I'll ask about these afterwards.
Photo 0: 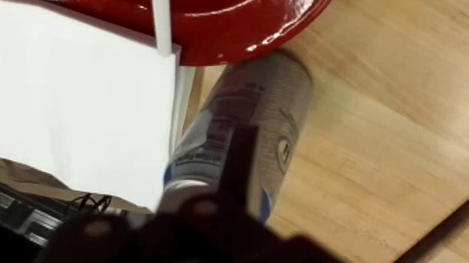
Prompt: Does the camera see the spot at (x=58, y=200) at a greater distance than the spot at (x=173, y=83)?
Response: Yes

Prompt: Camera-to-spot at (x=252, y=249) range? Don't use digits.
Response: Ten centimetres

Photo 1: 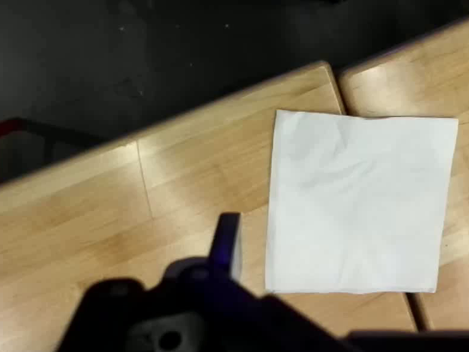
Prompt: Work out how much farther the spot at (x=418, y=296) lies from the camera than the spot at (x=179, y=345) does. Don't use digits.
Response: Thirty centimetres

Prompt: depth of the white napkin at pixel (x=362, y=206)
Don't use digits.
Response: Thirty-nine centimetres

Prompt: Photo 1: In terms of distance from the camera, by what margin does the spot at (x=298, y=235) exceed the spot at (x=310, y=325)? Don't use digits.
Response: Thirty centimetres

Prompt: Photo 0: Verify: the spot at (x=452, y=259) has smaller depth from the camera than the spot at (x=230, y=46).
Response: No

